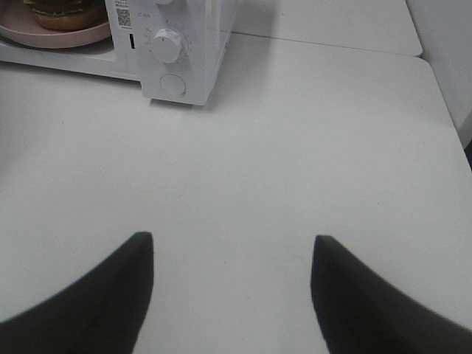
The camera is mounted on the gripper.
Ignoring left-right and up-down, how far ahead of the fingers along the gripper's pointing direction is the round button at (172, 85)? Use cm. 39.8 centimeters
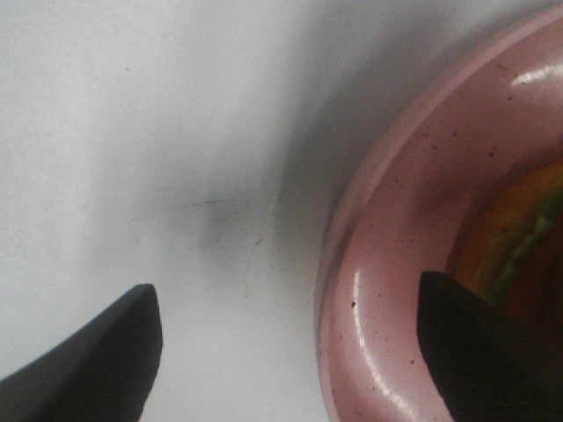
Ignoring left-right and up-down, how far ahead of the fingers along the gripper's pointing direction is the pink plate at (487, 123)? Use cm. 3.8 centimeters
